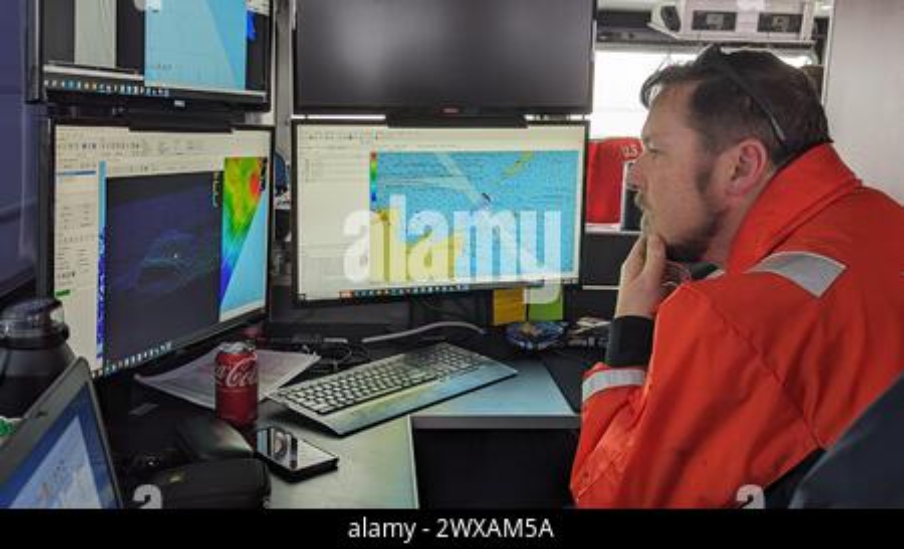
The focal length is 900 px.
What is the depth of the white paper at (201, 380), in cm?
156.6
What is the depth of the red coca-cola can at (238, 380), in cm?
136.9
